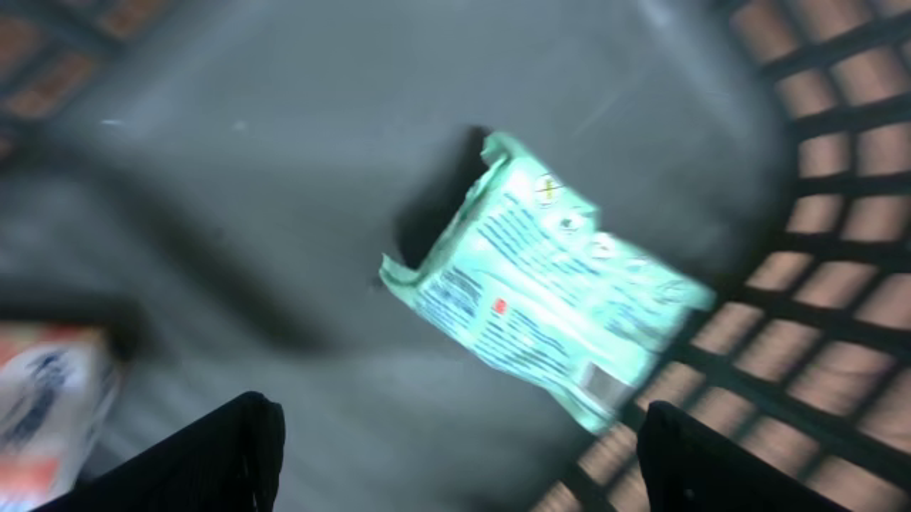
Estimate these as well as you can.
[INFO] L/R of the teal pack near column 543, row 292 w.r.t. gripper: right
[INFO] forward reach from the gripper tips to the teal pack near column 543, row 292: 8.0cm
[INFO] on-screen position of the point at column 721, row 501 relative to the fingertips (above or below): below
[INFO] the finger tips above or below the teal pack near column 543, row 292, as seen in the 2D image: below
